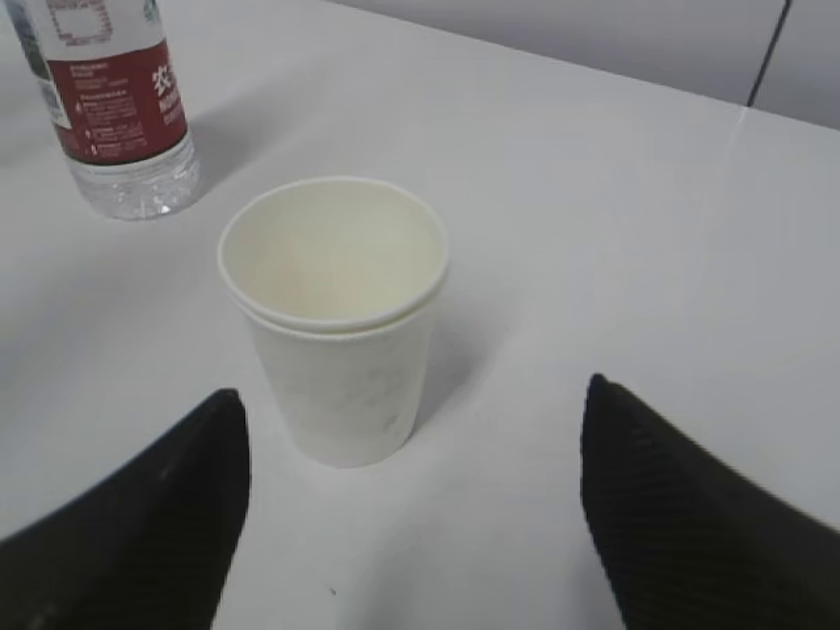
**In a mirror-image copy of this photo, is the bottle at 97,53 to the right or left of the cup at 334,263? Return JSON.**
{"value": "right"}

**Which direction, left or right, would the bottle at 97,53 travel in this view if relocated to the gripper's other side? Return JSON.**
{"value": "right"}

